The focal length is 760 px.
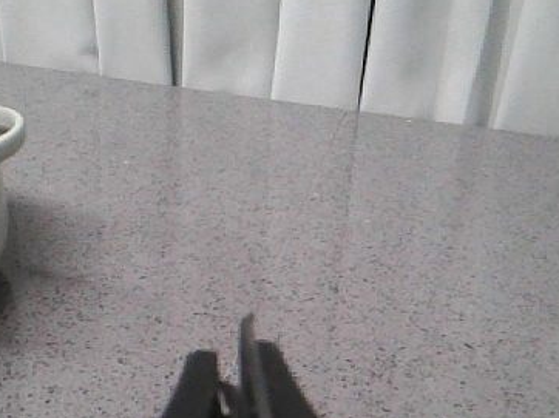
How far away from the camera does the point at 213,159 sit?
0.645m

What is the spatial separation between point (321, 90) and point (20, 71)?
1.084 feet

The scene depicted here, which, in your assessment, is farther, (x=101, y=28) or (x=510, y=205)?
(x=101, y=28)

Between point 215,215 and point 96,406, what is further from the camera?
point 215,215

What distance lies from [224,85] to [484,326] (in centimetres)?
43.4

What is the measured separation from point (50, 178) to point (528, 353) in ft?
1.217

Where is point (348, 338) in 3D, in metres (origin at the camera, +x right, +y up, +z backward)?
(0.039, -0.074, -0.440)

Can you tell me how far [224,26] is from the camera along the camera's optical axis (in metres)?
0.772

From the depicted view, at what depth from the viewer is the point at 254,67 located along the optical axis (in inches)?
31.09

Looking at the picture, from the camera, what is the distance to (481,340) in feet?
1.471

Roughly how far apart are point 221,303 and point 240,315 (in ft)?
0.053

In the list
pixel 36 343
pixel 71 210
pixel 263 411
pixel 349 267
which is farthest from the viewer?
pixel 71 210

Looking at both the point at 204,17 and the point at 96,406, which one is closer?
the point at 96,406

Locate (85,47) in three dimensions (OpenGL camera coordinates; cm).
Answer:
(-21.2, 17.7, -81.6)

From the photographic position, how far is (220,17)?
768mm

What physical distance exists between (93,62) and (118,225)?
0.349 metres

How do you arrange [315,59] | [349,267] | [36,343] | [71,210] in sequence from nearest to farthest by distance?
[36,343] → [349,267] → [71,210] → [315,59]

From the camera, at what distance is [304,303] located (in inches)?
18.40

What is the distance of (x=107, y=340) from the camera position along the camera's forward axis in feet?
1.376

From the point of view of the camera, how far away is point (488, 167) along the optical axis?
26.43 inches

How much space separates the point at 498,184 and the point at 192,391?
22.71 inches

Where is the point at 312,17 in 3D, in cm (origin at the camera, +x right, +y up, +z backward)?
(3.2, 18.6, -74.1)

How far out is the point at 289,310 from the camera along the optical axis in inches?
18.09
